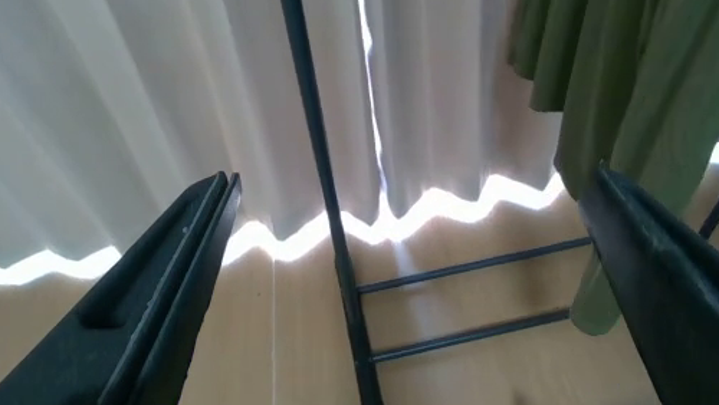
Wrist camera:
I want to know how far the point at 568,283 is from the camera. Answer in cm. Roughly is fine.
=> 95
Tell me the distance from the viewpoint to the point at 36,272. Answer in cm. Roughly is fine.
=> 111
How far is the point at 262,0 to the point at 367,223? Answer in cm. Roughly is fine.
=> 53
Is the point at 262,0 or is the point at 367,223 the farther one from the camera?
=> point at 367,223
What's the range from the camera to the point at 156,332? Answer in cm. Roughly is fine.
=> 11
